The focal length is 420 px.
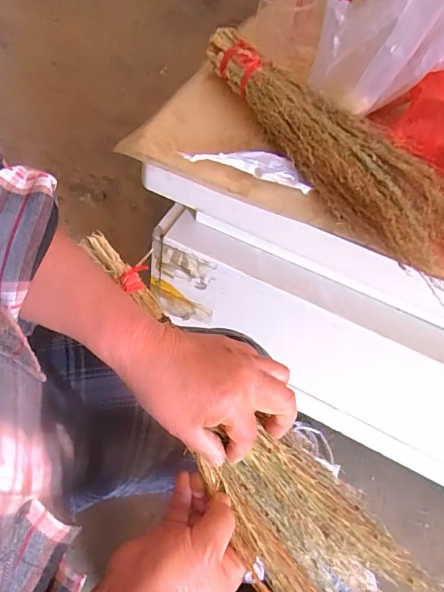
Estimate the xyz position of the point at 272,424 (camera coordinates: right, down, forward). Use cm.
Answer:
(3.7, 10.0, 32.1)

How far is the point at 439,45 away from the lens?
0.412 m

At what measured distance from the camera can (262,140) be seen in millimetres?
520

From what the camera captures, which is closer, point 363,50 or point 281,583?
point 281,583

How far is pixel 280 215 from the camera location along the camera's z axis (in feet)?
1.514

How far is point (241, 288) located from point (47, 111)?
1.115 m

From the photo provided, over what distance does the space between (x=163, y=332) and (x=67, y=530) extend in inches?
5.51

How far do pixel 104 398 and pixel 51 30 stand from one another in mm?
1624

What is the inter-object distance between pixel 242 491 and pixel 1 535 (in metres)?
0.196

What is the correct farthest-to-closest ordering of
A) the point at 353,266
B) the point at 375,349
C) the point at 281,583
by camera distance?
the point at 375,349 > the point at 353,266 > the point at 281,583

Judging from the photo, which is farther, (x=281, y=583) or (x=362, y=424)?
(x=362, y=424)

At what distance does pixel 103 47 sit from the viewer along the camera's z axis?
1.441 m

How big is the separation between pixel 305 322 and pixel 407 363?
13.3 centimetres

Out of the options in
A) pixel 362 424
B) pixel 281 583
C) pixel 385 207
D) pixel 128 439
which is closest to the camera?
pixel 281 583

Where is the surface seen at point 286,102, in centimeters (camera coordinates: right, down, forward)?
(5.9, -19.2, 47.7)

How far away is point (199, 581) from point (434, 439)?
53.6cm

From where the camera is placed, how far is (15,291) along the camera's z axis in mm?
270

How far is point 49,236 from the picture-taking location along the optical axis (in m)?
0.282

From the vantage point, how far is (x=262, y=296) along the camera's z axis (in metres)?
0.591

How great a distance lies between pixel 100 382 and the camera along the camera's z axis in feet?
1.194

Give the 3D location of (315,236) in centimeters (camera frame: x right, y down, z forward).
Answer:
(9.2, -5.7, 47.3)

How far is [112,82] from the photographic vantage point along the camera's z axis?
1.367 meters

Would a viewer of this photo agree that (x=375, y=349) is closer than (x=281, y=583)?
No
